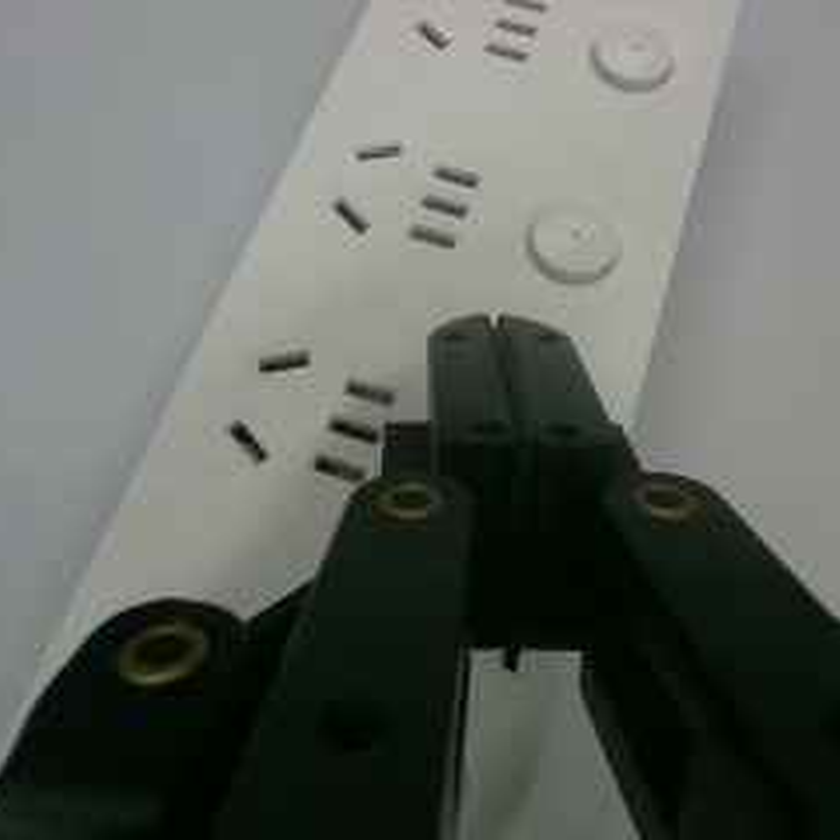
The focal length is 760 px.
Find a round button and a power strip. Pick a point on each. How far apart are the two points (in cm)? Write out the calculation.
Round button: pixel (635, 47), depth ≈ 14.2 cm
Power strip: pixel (484, 187), depth ≈ 13.2 cm
Difference across the image ≈ 4.1 cm
Depth difference = 14.2 − 13.2 = 1.0 cm
Total distance = √(difference across the image² + depth difference²) = √(4.1² + 1.0²) = 4.2 cm
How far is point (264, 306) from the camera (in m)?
0.124
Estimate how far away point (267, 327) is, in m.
0.123
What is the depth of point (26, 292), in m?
0.158
